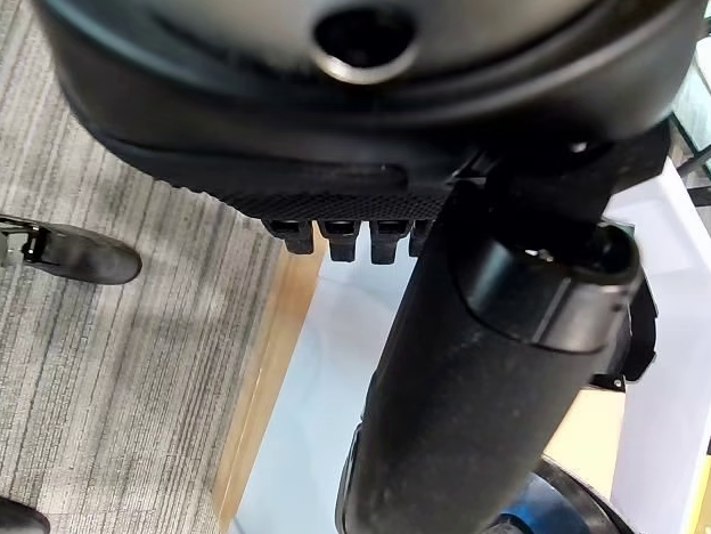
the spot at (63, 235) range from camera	44.7 cm
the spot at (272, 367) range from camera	50.9 cm
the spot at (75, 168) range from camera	46.3 cm
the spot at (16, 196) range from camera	43.8 cm
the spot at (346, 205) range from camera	9.5 cm
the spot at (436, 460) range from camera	7.2 cm
